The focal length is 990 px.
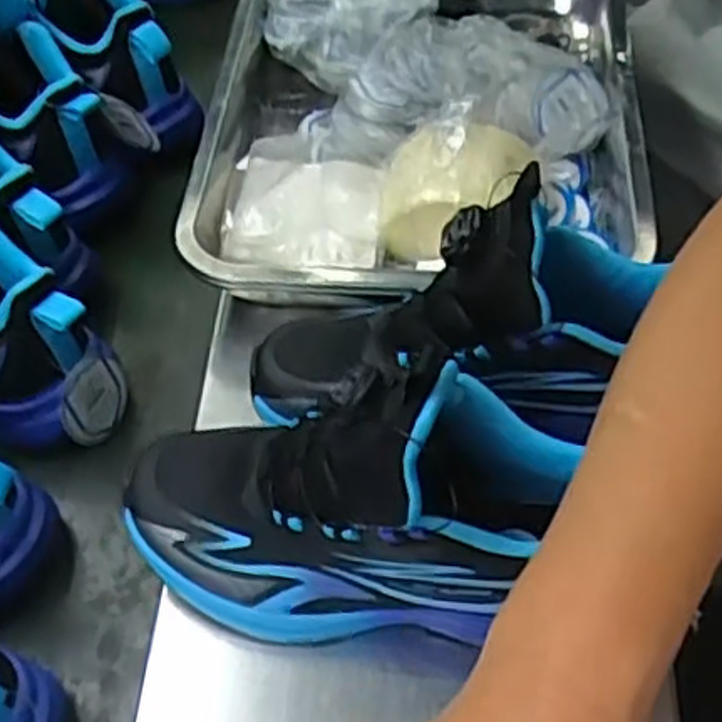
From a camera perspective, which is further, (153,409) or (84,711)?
(153,409)

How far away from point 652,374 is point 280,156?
0.377 m

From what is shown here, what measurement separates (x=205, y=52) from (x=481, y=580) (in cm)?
55.5

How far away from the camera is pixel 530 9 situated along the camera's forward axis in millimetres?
765

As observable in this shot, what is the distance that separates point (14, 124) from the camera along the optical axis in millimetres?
616

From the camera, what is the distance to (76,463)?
1.810 ft

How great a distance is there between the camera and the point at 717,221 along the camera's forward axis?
332mm

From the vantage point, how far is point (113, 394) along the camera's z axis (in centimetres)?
54.6

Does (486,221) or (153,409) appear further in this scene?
(153,409)

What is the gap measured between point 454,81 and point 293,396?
245 mm

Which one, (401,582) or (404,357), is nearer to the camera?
(401,582)

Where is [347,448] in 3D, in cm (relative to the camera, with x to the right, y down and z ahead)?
(-0.5, 3.3, 37.0)

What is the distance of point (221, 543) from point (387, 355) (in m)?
0.120

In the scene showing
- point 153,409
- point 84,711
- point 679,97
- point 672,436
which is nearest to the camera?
point 672,436

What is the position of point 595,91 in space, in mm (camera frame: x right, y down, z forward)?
(146, -167, 621)

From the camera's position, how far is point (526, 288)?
1.381ft

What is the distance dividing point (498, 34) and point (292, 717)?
45.9 cm

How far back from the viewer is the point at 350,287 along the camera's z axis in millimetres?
526

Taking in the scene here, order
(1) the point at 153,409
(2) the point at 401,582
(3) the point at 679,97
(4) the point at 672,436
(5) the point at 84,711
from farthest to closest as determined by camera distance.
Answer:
(3) the point at 679,97, (1) the point at 153,409, (5) the point at 84,711, (2) the point at 401,582, (4) the point at 672,436

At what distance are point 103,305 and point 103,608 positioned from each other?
0.751 feet

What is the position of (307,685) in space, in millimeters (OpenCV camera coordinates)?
(-24, 148, 445)

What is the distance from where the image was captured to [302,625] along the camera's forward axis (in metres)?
0.439

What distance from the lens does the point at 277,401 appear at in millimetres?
495
